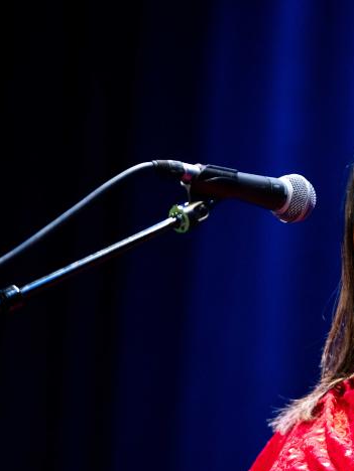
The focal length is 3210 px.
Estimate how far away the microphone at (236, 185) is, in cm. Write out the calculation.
Edges: (155, 168), (313, 187)
Real size across the line of sight ≈ 16.4 cm
Size in pixels = sqrt((313 - 155)^2 + (187 - 168)^2) = 159 px
Depth = focal length * real size / size in pixels = 3210 * 16.4 / 159 = 331.1 cm
